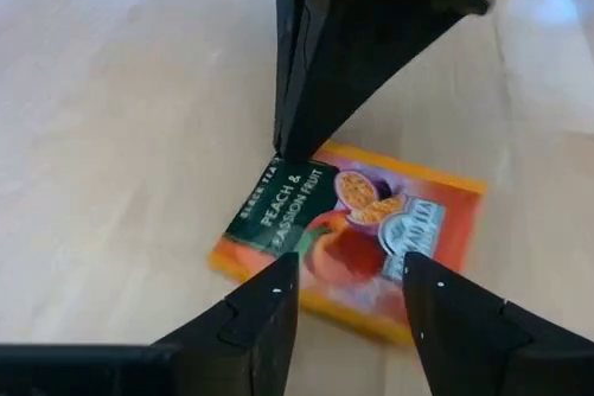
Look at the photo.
Q1. Per the end effector's camera, does it need to go up or down to point at the dark green label?
A1. Up.

Q2. Which way is the dark green label, left or right of the gripper jaws?
A2. Left.

